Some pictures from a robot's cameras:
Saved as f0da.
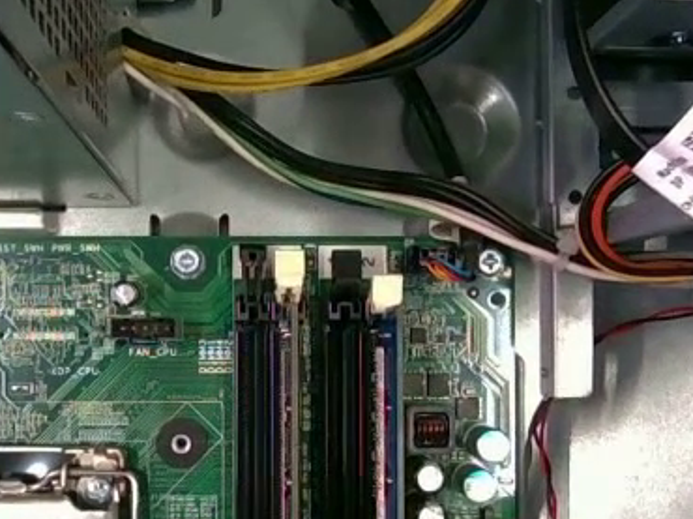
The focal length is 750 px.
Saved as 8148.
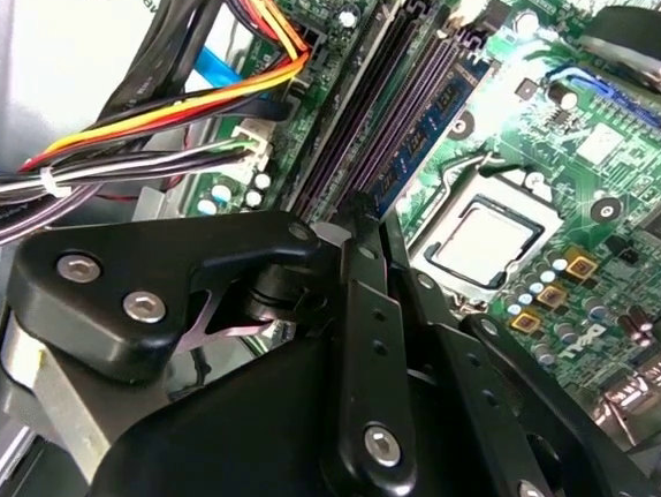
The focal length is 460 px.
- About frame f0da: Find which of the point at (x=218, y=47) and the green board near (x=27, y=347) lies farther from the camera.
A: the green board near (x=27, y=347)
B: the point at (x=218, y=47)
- B
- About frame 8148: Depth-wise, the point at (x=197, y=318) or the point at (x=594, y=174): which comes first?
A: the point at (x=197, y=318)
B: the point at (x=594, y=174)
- A
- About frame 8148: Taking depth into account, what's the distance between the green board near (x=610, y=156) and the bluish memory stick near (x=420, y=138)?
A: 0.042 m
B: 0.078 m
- B
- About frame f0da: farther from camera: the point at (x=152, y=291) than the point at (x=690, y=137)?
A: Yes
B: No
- A
